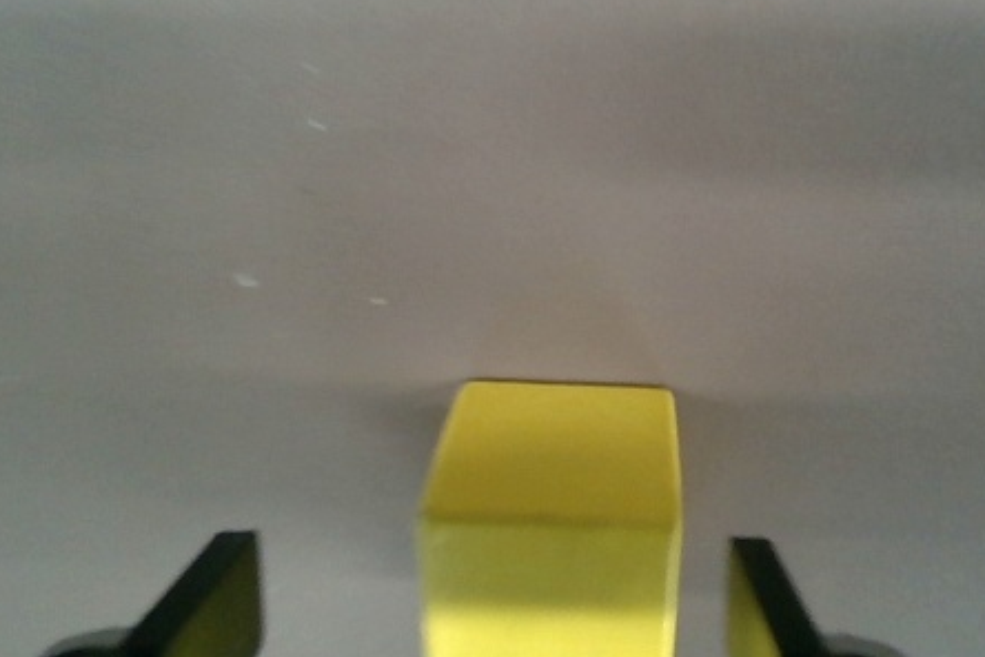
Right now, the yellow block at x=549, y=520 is 0.018 metres from the gripper tips.
